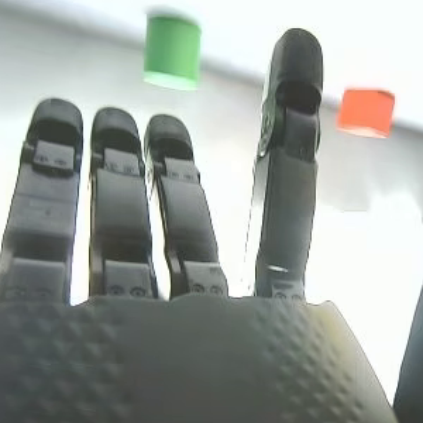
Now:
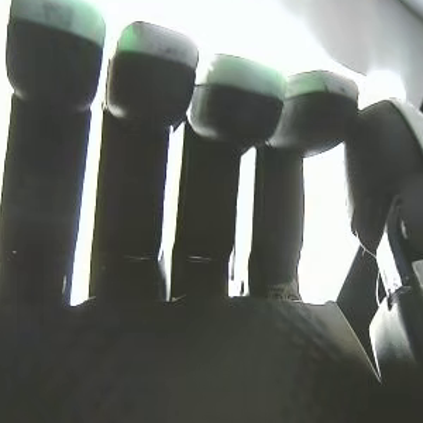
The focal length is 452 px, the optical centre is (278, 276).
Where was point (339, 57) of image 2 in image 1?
[337, 207]
